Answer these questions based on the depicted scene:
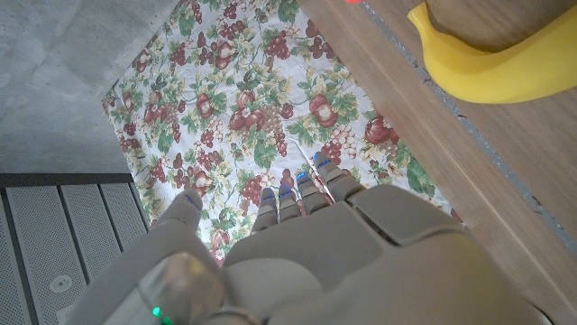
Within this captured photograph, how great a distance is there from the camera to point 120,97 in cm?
88.2

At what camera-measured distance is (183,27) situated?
78.2 centimetres

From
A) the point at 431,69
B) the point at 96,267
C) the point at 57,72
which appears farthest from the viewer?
the point at 96,267

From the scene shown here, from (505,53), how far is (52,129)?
152.4cm

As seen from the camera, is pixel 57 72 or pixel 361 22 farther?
pixel 57 72

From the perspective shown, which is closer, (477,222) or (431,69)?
(431,69)

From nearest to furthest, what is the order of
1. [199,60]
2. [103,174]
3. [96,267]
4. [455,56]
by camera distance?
1. [455,56]
2. [199,60]
3. [96,267]
4. [103,174]

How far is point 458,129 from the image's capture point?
0.875 feet

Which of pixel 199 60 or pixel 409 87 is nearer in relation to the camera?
pixel 409 87

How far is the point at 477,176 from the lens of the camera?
0.293 m

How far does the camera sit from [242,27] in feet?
2.221

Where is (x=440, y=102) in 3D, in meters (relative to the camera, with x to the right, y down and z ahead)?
(0.207, -0.078, 0.266)

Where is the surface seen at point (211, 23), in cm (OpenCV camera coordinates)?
(-26.2, -47.5, 72.9)

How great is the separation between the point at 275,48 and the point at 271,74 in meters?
0.076

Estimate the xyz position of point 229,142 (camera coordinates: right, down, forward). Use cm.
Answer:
(-17.7, -7.4, 65.5)

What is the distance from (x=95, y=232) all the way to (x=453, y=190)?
1652mm

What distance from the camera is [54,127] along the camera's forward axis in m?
0.975

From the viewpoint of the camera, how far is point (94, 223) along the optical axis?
1.190 meters

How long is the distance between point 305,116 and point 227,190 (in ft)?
1.046

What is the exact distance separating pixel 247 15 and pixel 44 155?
4.154 feet

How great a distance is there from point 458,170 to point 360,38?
10.60 inches

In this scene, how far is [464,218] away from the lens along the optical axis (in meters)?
0.436

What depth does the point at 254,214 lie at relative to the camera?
59.8 centimetres
